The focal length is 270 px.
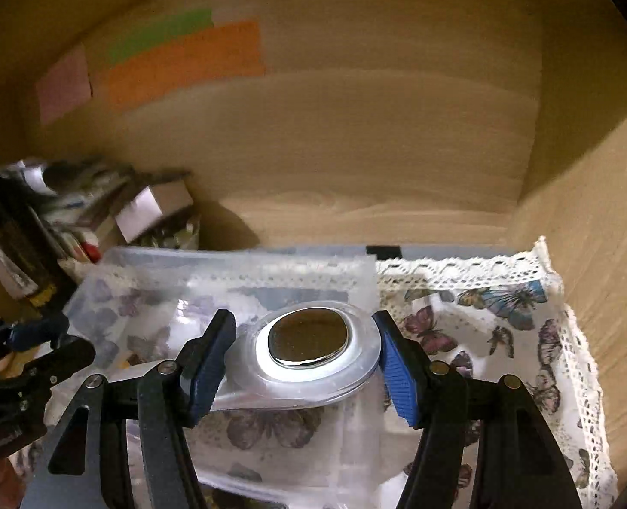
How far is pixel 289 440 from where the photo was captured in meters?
0.15

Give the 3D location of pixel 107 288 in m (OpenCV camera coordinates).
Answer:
(-0.248, 0.042, 0.248)

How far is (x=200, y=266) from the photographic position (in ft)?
0.80

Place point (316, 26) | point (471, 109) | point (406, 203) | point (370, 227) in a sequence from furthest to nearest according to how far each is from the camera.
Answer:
point (370, 227), point (406, 203), point (471, 109), point (316, 26)

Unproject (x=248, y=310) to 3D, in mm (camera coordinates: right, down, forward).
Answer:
(-62, 54, 247)

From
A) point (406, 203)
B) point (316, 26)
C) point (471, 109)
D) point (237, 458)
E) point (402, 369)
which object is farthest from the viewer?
point (406, 203)

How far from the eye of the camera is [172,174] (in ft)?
0.92

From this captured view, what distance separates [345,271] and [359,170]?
11.1 centimetres

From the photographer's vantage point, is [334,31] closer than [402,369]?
No

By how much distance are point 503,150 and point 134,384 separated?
1.205 ft

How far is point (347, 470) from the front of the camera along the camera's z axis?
0.445ft

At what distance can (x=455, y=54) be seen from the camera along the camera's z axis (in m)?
0.18

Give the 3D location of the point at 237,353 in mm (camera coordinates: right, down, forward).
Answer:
(-30, 39, 97)

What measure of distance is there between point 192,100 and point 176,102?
0.02 metres

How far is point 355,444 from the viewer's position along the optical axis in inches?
5.94

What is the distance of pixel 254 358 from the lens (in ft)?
0.31

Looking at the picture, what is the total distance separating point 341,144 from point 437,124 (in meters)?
0.11

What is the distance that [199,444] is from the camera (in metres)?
0.15

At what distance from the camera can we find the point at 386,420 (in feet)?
0.53

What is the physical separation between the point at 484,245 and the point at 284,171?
0.949 feet

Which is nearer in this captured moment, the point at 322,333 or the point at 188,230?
the point at 322,333

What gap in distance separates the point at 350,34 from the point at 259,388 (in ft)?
0.91

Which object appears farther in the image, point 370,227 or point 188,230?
point 370,227
